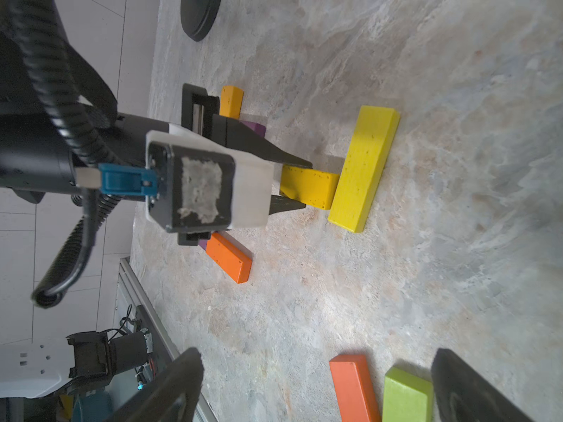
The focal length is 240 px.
Q1. Does the yellow block at (377, 119) measure less than 5.9 cm from side to side?
A1. Yes

Q2. The short orange block at (353, 387) and the yellow block at (377, 119): distance?
A2. 19.8 cm

